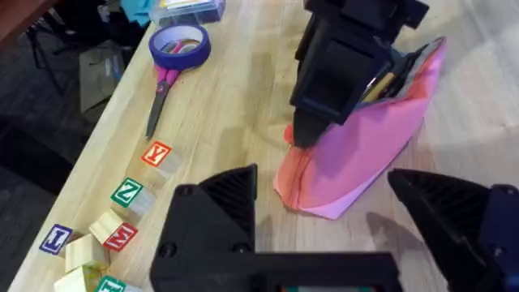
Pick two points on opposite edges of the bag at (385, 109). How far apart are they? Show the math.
Actual size ≈ 20.7 cm
Endpoints: (290, 207), (443, 50)
Size in pixels = √((443 − 290)² + (207 − 50)²) = 219 px
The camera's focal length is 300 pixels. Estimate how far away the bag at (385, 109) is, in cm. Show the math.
Distance = focal length × actual size / size in pixels = 300 × 20.7 / 219 = 28.4 cm
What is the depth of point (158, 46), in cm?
49.0
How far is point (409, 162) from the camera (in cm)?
31.3
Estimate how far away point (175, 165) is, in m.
0.369
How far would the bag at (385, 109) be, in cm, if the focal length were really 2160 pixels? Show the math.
Distance = focal length × actual size / size in pixels = 2160 × 20.7 / 219 = 204.2 cm
